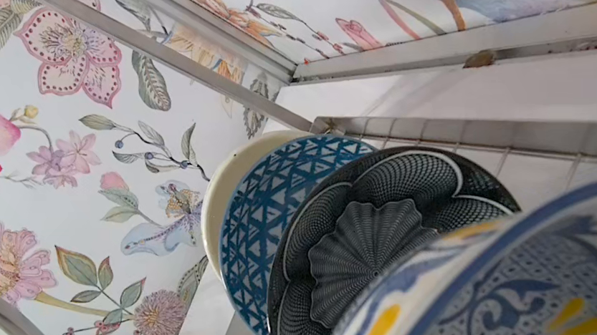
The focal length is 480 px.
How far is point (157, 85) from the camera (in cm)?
77.1
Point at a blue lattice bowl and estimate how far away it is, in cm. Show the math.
Pixel: (271, 191)
Edge pixels: (232, 300), (323, 135)
Size in pixels = sqrt((323 - 232)**2 + (300 - 135)**2) = 188 px
True size ~ 9.7 cm
Distance = focal length * true size / size in pixels = 480 * 9.7 / 188 = 24.8 cm
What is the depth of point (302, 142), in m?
0.261
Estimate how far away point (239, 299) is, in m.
0.257
